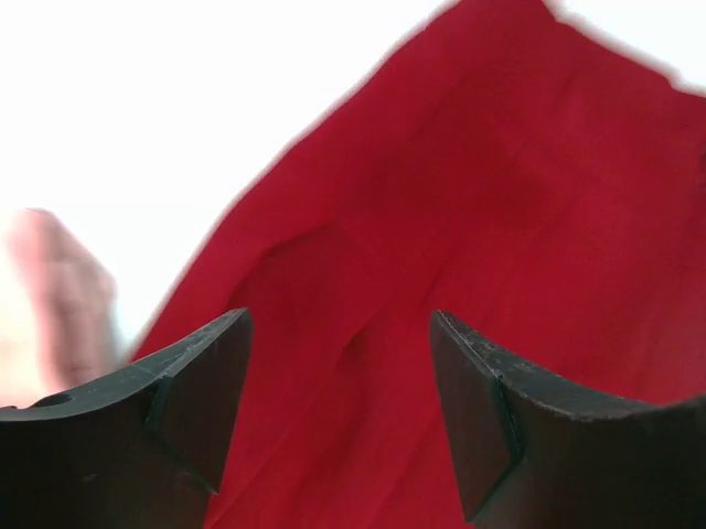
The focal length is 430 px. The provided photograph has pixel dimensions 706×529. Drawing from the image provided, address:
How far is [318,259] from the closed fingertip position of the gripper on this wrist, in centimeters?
8.5

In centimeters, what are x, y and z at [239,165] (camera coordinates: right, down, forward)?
(-6.1, -5.2, 22.3)

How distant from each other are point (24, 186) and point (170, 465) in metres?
0.21

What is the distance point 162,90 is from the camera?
218mm

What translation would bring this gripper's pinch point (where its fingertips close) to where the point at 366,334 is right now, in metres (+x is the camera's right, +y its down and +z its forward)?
(0.012, 0.022, 0.085)

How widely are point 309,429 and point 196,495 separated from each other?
135 millimetres

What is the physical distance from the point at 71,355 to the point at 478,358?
7.95 inches

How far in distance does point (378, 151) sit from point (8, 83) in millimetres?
194

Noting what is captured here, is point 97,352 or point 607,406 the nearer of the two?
point 607,406

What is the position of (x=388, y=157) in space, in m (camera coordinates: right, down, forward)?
(0.017, -0.057, 0.223)

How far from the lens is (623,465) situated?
0.05 metres

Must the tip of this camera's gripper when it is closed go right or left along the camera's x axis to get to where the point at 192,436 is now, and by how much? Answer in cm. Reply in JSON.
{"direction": "left", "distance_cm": 3.2}

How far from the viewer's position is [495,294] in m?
0.23

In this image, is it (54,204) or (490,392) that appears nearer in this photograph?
(490,392)

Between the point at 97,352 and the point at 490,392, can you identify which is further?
the point at 97,352

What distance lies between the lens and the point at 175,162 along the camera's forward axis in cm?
22.3

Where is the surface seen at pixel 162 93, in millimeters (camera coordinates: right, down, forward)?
(-100, -89, 218)

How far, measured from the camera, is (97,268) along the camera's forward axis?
0.23m

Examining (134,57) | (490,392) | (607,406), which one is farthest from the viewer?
(134,57)

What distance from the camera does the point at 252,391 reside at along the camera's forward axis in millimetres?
229

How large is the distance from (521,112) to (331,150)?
103mm

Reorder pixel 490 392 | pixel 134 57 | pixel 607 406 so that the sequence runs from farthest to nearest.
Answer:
pixel 134 57
pixel 490 392
pixel 607 406

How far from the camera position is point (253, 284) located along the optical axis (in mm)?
228

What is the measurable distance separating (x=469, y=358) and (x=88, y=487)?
0.250 ft

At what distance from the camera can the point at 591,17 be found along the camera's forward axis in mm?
220

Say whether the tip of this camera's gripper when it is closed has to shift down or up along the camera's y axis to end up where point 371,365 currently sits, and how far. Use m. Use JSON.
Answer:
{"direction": "down", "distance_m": 0.039}

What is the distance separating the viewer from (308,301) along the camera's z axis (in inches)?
9.14
